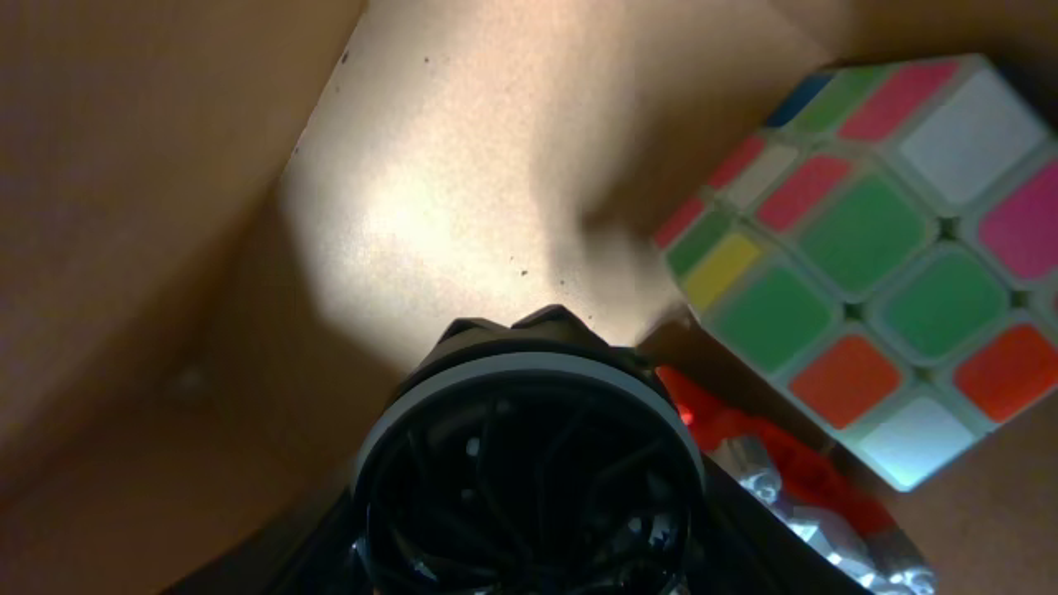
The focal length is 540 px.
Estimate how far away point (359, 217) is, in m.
0.14
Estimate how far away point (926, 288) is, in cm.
8.8
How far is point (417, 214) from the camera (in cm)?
14.4
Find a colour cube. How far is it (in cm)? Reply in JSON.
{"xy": [857, 247], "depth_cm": 8.8}
